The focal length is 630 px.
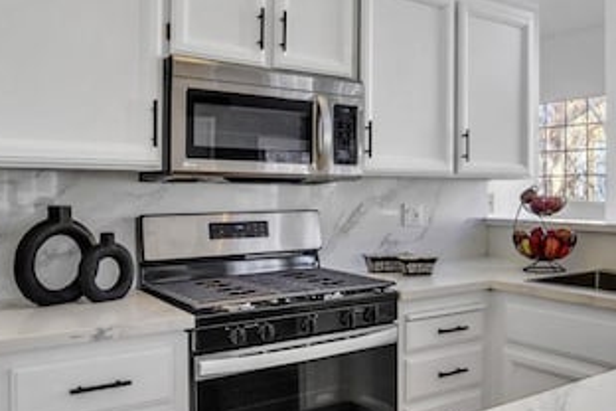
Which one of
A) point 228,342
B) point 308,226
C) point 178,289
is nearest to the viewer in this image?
point 228,342

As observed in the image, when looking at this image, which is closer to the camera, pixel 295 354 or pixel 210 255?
pixel 295 354

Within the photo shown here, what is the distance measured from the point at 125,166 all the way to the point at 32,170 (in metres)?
0.36

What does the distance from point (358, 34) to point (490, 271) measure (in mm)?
1198

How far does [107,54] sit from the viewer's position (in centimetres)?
209

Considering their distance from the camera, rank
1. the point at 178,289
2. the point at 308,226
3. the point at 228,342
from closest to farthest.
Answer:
the point at 228,342 < the point at 178,289 < the point at 308,226

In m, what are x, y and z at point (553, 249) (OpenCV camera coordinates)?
(1.12, 0.20, 2.74)

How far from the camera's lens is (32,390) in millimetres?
1723

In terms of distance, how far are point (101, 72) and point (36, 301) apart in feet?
2.44

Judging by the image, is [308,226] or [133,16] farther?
[308,226]

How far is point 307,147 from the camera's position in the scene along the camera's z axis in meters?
2.40

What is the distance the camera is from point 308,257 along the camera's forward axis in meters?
2.76

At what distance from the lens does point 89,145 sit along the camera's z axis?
81.5 inches

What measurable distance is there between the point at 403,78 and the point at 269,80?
26.2 inches

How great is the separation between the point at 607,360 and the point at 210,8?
1842 millimetres

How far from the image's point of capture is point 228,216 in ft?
8.49

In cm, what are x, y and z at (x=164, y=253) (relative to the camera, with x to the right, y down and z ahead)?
(-51, 18, 245)

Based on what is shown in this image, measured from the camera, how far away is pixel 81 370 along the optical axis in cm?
178

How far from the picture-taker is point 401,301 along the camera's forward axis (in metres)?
2.30

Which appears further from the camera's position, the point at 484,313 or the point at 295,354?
the point at 484,313

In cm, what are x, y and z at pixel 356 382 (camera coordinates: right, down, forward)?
(17, 61, 219)

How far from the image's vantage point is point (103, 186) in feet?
7.86

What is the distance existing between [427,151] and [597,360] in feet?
3.70
